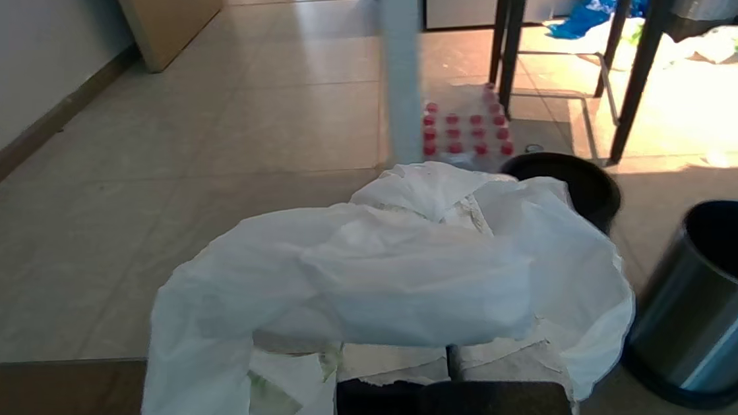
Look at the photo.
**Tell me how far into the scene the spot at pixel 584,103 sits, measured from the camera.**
roughly 59.7 inches

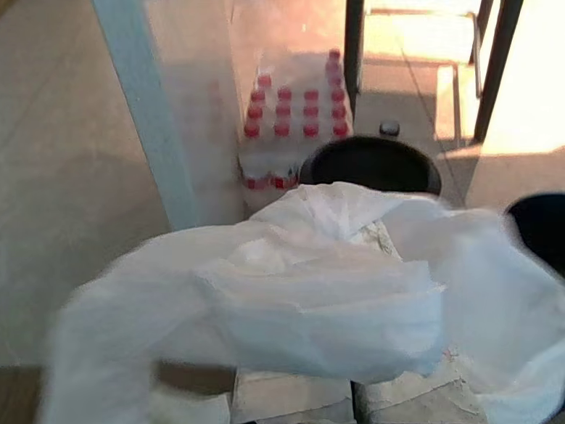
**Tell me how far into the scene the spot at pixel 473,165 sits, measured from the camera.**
roughly 46.6 inches

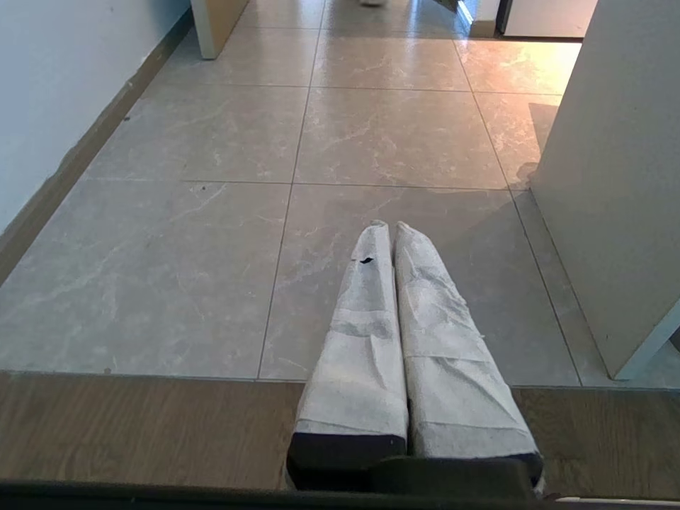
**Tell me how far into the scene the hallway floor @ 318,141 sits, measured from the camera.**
roughly 57.1 inches

